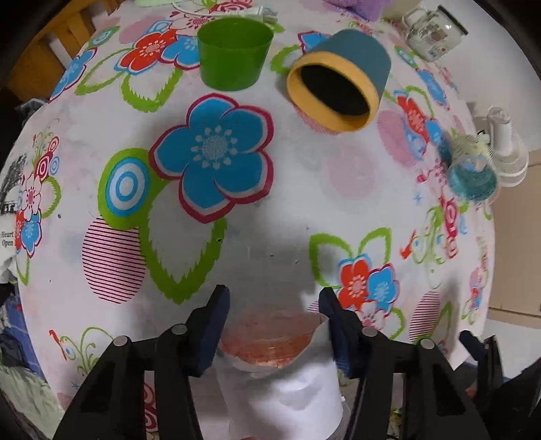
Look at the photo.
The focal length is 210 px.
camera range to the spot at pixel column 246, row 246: 5.2 in.
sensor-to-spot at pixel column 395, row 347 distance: 2.6 in.
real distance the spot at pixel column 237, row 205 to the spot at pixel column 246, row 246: 1.1 in.
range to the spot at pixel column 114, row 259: 4.4 in.
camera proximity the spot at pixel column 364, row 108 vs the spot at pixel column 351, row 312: The spot at pixel column 351, row 312.
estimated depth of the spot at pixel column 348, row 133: 5.9 in.
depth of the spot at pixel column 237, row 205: 5.1 in.
